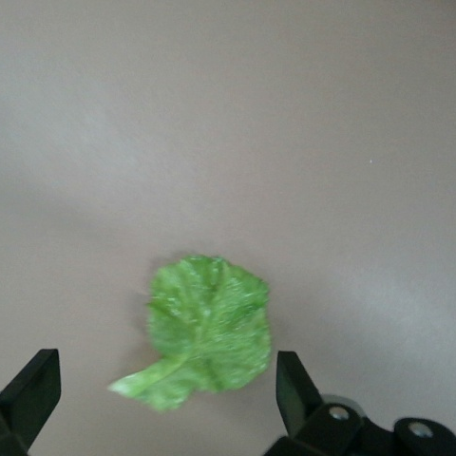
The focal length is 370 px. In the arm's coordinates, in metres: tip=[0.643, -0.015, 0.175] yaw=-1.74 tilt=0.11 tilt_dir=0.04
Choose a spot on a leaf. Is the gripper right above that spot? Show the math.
Leaf: pixel (208, 325)
Where the gripper would land: (184, 304)
Error right in the image: about 0.021 m
Error up in the image: about -0.020 m
Image right, in the arm's axes = (cos(yaw), sin(yaw)) = (cos(-1.74), sin(-1.74)) = (-0.168, -0.986)
Image up, in the arm's axes = (-sin(yaw), cos(yaw)) = (0.986, -0.168)
Move = error right * image right + error up * image up = 0.021 * (-0.168, -0.986) + (-0.020) * (0.986, -0.168) = (-0.023, -0.017) m
Target = tip + move = (0.643, -0.015) + (-0.023, -0.017) = (0.620, -0.032) m
Length of the move = sqrt((-0.023)^2 + (-0.017)^2) = 0.029 m
Lined up (within 0.02 m)? 0.029 >= 0.02, so no
